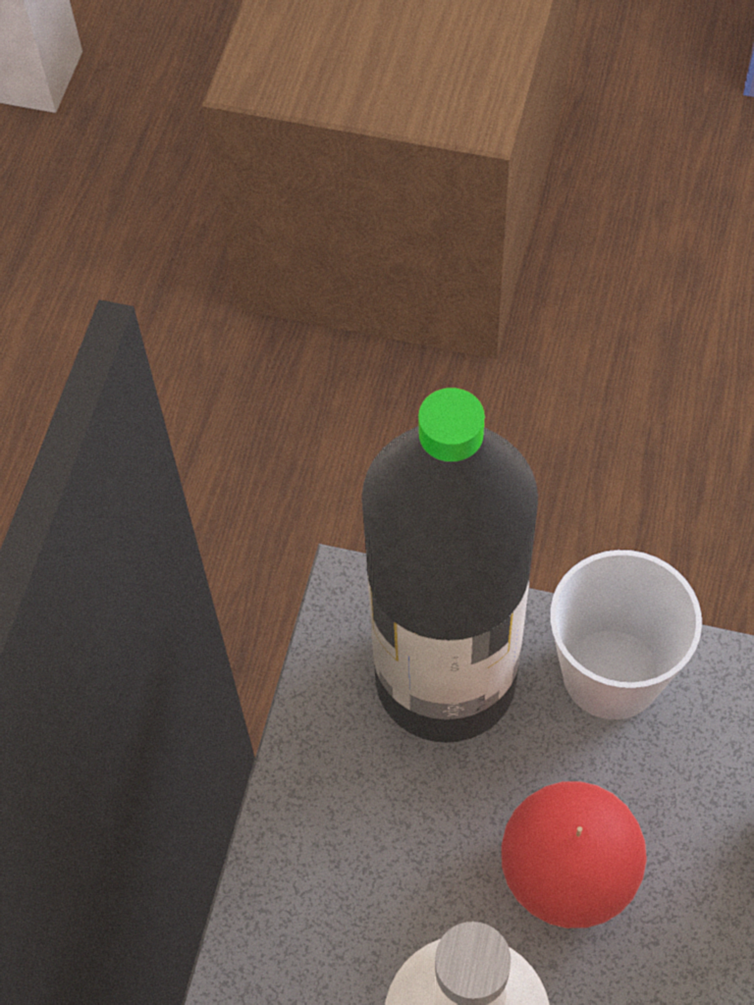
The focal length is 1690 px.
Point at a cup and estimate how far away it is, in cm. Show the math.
Location: (622, 631)
Opposite edges: (567, 686), (671, 567)
Apparent span = sqrt((671 - 567)^2 + (686 - 567)^2) = 158 px
Real span ≈ 9.5 cm
Depth = focal length * real span / apparent span = 1690 * 9.5 / 158 = 101.6 cm
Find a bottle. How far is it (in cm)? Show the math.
Location: (448, 569)
Opposite edges: (367, 571), (531, 559)
Apparent span = sqrt((531 - 367)^2 + (571 - 559)^2) = 164 px
Real span ≈ 8.5 cm
Depth = focal length * real span / apparent span = 1690 * 8.5 / 164 = 87.6 cm
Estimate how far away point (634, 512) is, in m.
2.022
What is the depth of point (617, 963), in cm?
96.1
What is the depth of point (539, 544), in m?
2.005
